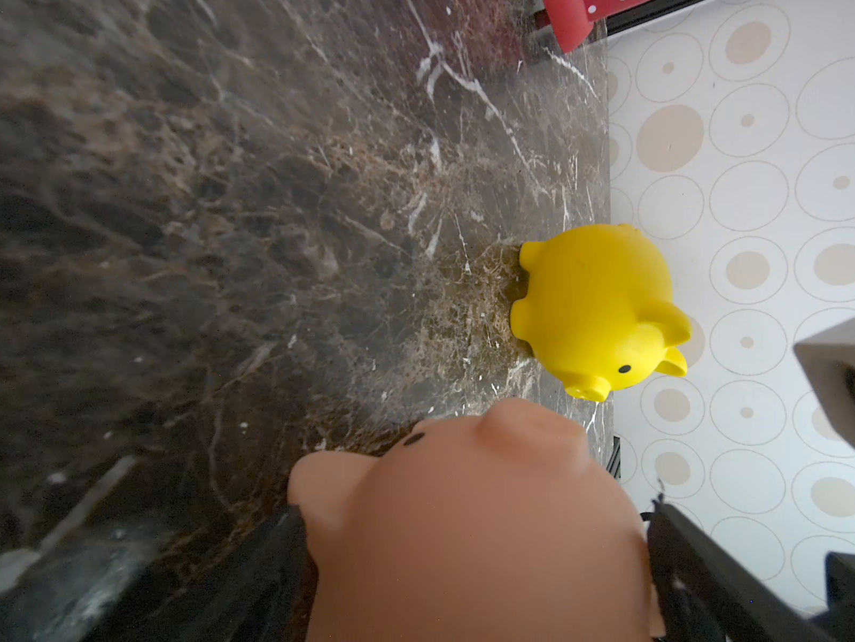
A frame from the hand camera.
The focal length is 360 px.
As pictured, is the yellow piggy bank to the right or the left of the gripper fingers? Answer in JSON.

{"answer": "right"}

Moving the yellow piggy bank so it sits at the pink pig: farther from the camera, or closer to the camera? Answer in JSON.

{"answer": "closer"}

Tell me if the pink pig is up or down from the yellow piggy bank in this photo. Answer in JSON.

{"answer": "down"}

